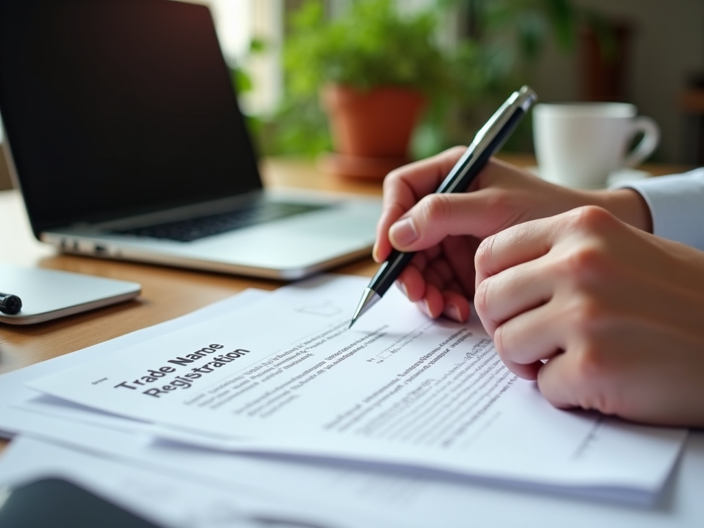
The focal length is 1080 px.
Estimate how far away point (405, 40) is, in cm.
111.3
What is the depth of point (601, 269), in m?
0.553
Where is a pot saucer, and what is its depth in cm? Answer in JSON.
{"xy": [359, 166], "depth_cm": 111.7}
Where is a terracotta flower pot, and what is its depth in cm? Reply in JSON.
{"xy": [370, 128], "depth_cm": 111.8}
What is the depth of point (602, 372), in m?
0.543
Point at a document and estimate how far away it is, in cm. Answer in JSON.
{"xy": [364, 394], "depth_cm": 56.3}
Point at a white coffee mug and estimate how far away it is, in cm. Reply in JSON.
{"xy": [589, 141], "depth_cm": 95.0}
